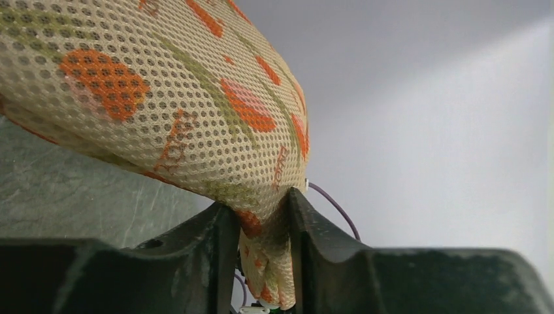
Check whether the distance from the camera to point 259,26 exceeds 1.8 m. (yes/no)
no
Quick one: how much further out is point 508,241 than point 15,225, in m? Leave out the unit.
0.392
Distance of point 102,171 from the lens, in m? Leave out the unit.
0.380
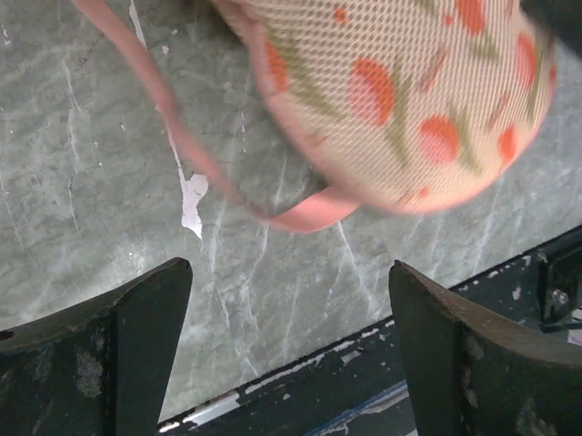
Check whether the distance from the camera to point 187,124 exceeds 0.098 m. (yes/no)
yes
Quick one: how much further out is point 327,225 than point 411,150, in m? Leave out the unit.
0.052
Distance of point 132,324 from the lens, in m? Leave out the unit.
0.101
